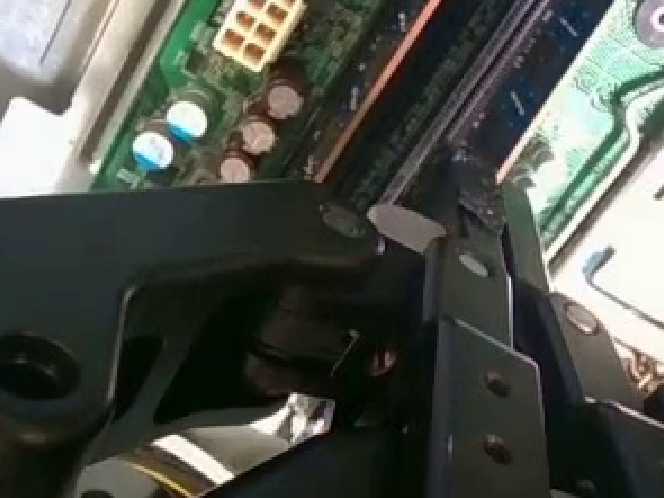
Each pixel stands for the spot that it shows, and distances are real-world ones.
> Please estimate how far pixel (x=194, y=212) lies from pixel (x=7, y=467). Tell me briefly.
Approximately 1.5 inches.
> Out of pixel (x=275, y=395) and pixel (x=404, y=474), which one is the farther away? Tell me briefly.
pixel (x=275, y=395)
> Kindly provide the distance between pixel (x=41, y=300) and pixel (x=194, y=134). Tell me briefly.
Estimated: 4.1 inches.
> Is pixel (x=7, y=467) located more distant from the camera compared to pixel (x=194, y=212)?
No.
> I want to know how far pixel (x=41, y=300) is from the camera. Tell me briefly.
Roughly 3.2 inches.
